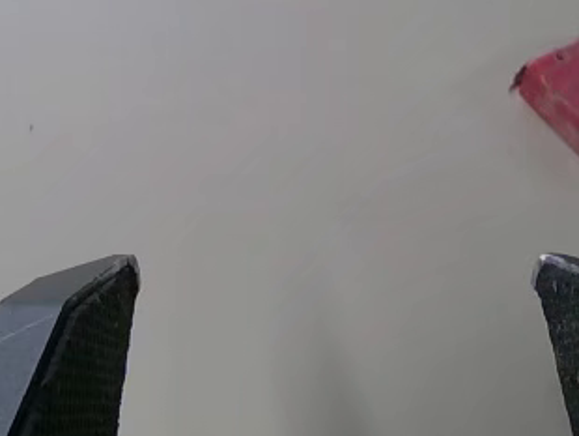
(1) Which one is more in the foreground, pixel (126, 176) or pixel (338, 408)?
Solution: pixel (338, 408)
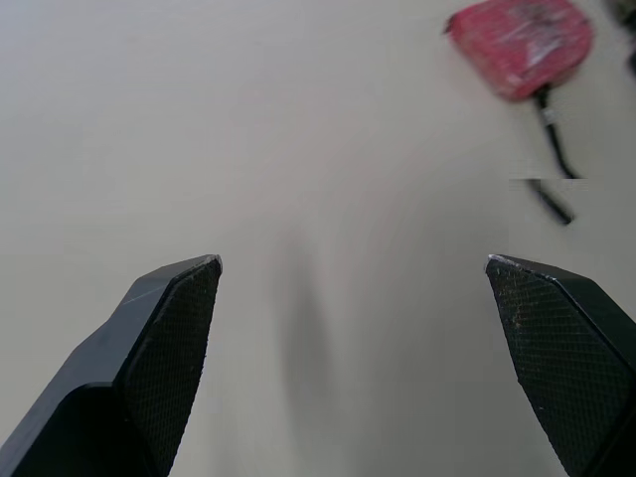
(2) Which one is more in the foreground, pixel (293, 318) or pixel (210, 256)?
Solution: pixel (210, 256)
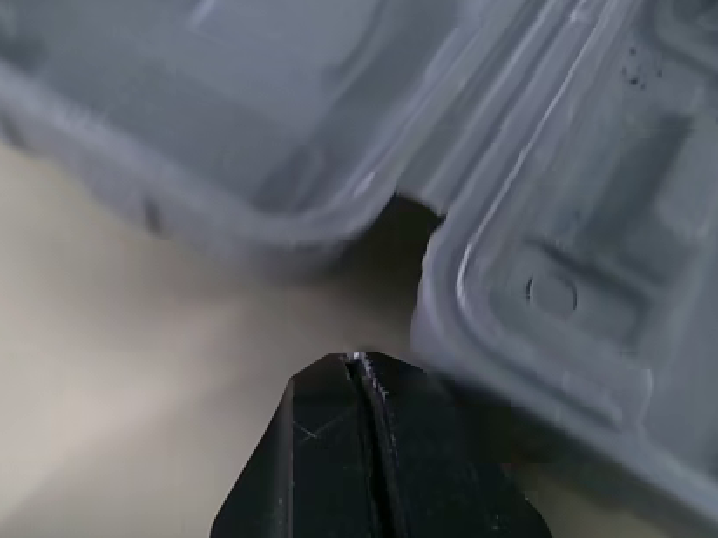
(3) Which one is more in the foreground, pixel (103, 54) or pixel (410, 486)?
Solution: pixel (410, 486)
